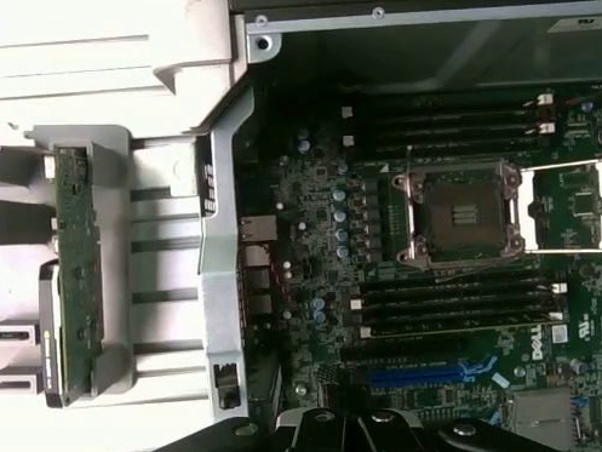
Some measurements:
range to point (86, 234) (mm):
325
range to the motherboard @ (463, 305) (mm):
346
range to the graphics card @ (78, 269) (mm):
310
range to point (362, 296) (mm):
342
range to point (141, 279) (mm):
372
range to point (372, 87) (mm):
337
